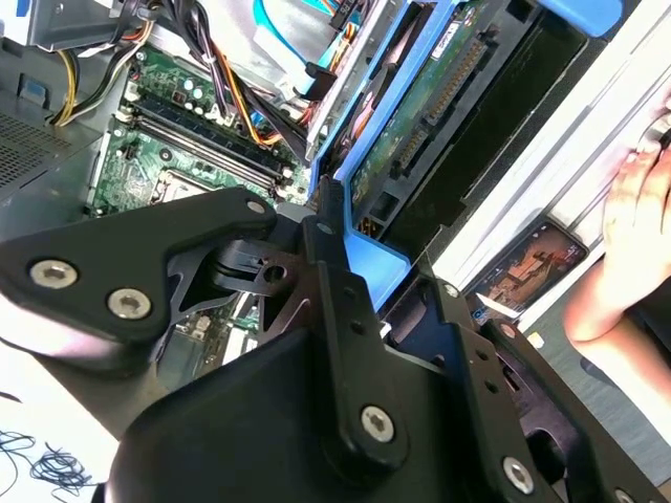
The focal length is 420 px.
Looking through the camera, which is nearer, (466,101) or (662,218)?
(466,101)

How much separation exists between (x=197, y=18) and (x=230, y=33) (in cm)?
8.1

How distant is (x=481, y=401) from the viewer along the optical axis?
79 millimetres

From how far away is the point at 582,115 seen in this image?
0.390 metres

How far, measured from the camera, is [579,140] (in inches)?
15.83

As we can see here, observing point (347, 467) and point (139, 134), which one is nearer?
point (347, 467)

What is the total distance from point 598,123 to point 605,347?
0.369 m

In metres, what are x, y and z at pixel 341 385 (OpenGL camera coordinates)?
(0.001, -0.022, -0.067)

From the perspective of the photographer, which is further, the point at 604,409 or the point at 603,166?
the point at 604,409

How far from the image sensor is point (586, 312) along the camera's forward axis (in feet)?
1.890

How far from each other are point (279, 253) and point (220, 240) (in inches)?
0.63

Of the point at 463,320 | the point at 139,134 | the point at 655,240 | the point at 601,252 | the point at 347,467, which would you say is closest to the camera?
the point at 347,467

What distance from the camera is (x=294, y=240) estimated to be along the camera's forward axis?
11.1cm

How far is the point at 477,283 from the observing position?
473 mm

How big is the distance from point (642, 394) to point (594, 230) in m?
0.314

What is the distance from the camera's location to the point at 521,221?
0.446m

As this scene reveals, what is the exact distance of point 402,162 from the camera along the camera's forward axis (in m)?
0.127

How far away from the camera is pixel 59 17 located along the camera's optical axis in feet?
0.726

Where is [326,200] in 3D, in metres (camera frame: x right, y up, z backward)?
(-0.002, 0.016, -0.134)

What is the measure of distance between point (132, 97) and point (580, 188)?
435 millimetres

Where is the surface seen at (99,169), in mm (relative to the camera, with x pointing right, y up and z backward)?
(-225, 76, -394)

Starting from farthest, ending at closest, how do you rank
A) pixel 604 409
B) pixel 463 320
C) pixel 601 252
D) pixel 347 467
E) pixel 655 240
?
1. pixel 604 409
2. pixel 601 252
3. pixel 655 240
4. pixel 463 320
5. pixel 347 467

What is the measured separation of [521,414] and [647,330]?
63.4 centimetres
